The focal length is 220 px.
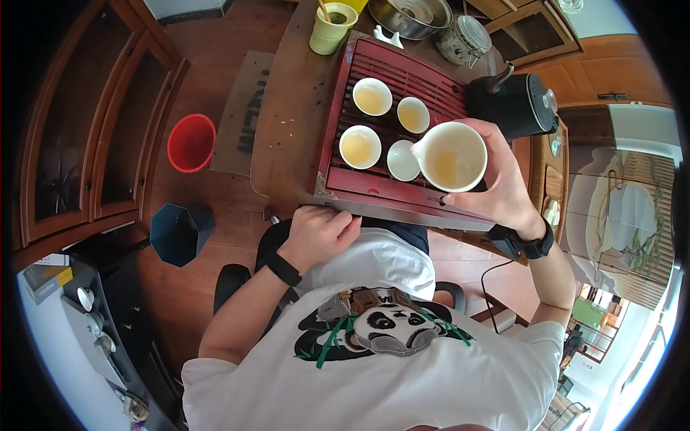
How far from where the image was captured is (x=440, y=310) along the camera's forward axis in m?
0.298

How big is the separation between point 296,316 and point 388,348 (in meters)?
0.149

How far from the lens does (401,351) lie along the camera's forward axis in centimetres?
19.1

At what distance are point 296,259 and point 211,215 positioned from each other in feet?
2.618

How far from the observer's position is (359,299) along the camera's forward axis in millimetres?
297

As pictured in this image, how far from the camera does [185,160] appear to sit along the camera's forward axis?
685mm

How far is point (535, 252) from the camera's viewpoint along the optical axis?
21.0 cm

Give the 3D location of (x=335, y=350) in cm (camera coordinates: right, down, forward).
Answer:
(-1.6, 13.8, 19.8)

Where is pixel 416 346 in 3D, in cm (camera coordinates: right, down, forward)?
(6.8, 13.5, 19.5)

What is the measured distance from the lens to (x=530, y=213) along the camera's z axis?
7.62 inches

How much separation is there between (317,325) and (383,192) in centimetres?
20.6

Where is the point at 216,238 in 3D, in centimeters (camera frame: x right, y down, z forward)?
(-62.0, 10.1, 88.0)

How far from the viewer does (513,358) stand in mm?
163

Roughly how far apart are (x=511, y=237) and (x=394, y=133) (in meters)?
0.230

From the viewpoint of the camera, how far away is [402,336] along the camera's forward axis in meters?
0.212

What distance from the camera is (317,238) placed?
291 millimetres

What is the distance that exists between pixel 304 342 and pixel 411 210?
0.250 metres

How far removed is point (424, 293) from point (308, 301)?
248 mm
